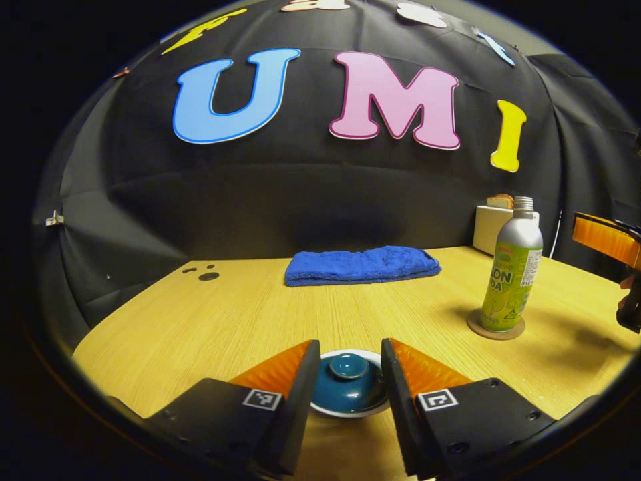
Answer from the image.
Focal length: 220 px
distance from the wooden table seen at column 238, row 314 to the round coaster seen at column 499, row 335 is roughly 35.5 cm
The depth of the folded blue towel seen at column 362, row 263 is 44.4 cm.
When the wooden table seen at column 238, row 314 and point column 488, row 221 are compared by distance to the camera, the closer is the wooden table seen at column 238, row 314.
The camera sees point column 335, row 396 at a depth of 9.6 cm.
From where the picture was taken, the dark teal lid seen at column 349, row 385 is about 10.2 cm away.
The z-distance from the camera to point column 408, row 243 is 59.0 cm.
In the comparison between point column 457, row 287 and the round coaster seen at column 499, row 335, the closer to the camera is the round coaster seen at column 499, row 335.
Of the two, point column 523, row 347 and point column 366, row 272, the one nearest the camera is point column 523, row 347.
